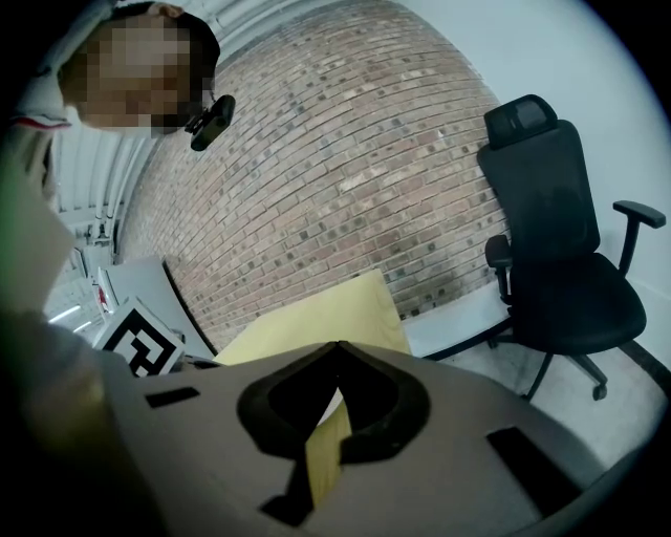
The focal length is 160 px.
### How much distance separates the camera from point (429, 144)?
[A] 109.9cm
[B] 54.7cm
B

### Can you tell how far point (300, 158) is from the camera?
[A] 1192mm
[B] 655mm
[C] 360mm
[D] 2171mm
B

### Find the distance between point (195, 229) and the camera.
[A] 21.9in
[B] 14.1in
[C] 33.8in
C

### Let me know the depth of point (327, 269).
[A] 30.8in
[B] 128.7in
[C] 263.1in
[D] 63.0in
A

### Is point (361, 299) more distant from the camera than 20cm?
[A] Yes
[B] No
A

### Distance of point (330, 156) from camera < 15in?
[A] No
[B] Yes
A

